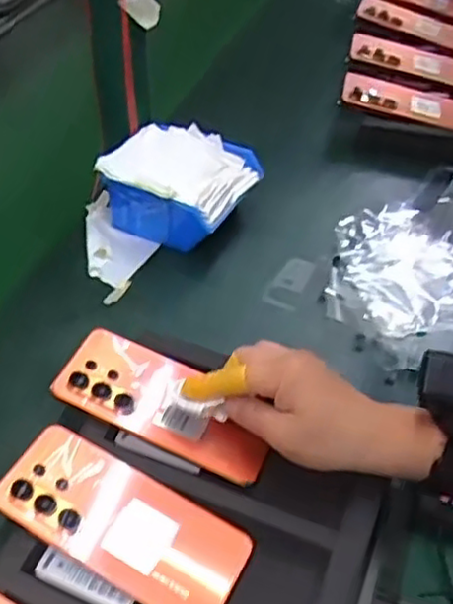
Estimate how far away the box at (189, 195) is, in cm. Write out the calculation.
Endpoints: (94, 171), (262, 171)
Actual span ≈ 18.3 cm
Span in the image = 262 − 94 = 168 px
Focal length ≈ 670 px
Distance from the camera = focal length × actual span ÷ span in the image = 670 × 18.3 ÷ 168 = 73.0 cm
